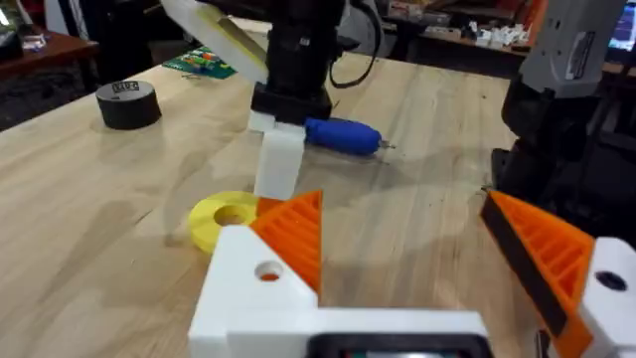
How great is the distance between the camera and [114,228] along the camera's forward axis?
15.41 inches

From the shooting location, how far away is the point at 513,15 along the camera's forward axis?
167.8cm

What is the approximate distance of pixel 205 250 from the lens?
0.368 metres

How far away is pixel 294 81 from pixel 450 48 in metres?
1.637

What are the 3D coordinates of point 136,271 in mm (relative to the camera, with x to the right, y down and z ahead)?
(-171, 85, 346)

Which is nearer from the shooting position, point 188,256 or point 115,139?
point 188,256

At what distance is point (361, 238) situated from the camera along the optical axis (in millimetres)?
402

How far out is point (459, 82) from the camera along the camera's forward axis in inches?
32.96

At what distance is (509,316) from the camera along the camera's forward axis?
13.04 inches

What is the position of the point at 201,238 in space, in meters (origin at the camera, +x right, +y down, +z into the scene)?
(-0.115, 0.056, 0.365)

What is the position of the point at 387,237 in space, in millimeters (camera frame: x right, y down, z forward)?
(81, 61, 406)

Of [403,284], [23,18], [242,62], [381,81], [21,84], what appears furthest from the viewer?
[21,84]

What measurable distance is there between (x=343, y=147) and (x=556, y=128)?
0.262 metres

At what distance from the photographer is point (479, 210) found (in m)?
0.456

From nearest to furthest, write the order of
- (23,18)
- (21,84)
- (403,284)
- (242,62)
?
1. (242,62)
2. (403,284)
3. (23,18)
4. (21,84)

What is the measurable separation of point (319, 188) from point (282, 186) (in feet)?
0.618

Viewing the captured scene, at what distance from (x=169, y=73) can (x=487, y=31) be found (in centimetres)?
141.7

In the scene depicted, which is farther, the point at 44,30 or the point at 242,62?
the point at 44,30

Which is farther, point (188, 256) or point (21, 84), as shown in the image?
point (21, 84)

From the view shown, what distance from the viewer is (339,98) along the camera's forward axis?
2.350 ft

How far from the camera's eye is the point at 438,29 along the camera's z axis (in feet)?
5.414

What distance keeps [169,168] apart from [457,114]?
0.521 metres

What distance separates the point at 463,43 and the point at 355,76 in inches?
40.67
